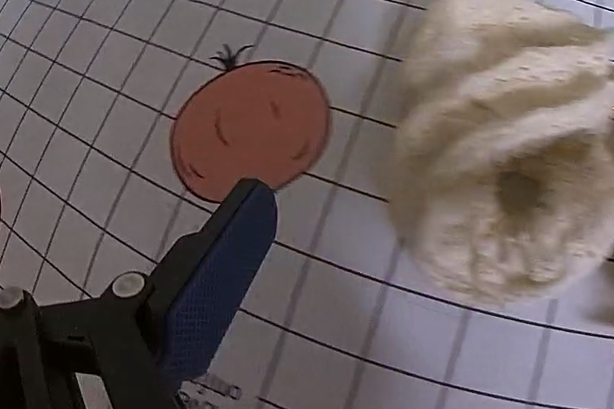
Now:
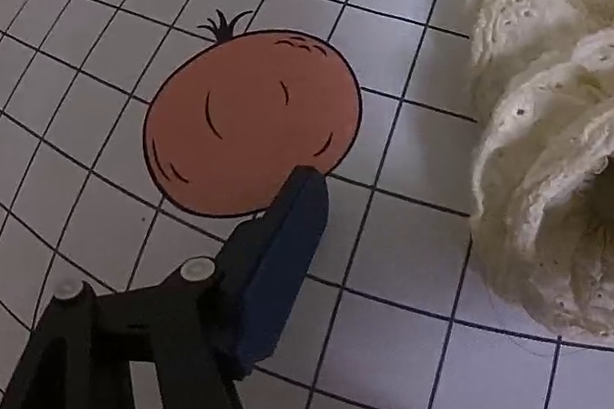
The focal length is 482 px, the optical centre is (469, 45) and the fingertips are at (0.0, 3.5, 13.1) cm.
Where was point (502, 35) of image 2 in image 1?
[418, 70]
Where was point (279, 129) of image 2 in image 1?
[270, 138]
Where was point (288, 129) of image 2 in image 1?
[276, 138]
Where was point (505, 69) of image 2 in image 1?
[418, 97]
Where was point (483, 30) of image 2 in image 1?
[411, 71]
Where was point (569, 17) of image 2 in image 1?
[470, 56]
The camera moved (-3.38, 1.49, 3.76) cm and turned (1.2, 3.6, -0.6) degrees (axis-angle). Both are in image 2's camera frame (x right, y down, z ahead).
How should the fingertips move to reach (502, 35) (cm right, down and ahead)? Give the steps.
Same point in image 1: (418, 70)
Lens distortion: small
Corrected for the turn = (418, 70) rotated by (-1.2, -3.6, 0.6) degrees = (387, 80)
Disparity in x = 387 - 502 = -115 px
Pixels from centre = 387 - 469 = -82 px
Depth = (focal length * move right - pixels from centre * move ahead) / disparity = (482 * (-3.38) - (-82) * 3.76) / (-115) = (-1629.16 - (-308.32)) / (-115) = -1320.84 / (-115) = 11.5 cm
Right of the camera = (x - centre x) * depth / focal length = (502 - 469) * 11.5 / 482 = 0.8 cm
Down from the camera = (y - centre y) * depth / focal length = (35 - 45) * 11.5 / 482 = -0.2 cm
Offset = (right, down, depth) - fingertips = (0.8, -0.2, 11.5) - (0.0, 3.5, 13.1) = (0.8, -3.7, -1.6) cm
Would closing now pinch that exact spot? no
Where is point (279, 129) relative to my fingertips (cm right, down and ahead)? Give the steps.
Same point in image 1: (270, 138)
Lens distortion: too large to triangulate
Depth by eye: about 13.1 cm
Right of the camera: about -5.5 cm
Down from the camera: about 2.4 cm
Offset = (right, down, depth) - fingertips = (-5.5, 2.4, 13.1) - (0.0, 3.5, 13.1) = (-5.5, -1.1, 0.0) cm
Would closing now pinch that exact spot? no
